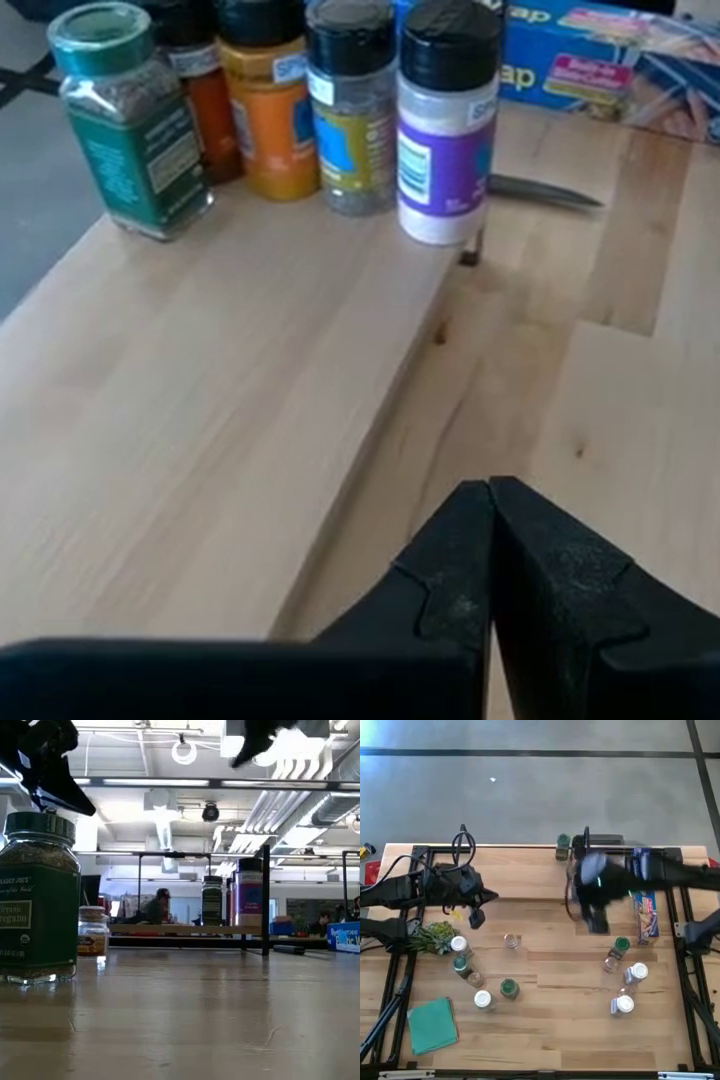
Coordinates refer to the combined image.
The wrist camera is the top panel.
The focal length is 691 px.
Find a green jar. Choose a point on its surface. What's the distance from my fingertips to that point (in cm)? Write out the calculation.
Where the fingertips would meet: at (480, 509), depth ≈ 11.0 cm
Green jar: at (125, 117), depth ≈ 31.4 cm
Forward = object depth - fingertip depth = 31.4 - 11.0 = 20.4 cm
Right of the fingertips ≈ -14.3 cm
Down from the fingertips ≈ -14.4 cm
Straight-line distance = √(forward² + right² + down²) = √(20.4² + (-14.3)² + (-14.4)²) = 28.8 cm
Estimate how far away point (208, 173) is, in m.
0.39
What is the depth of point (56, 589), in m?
0.26
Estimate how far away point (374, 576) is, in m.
0.31
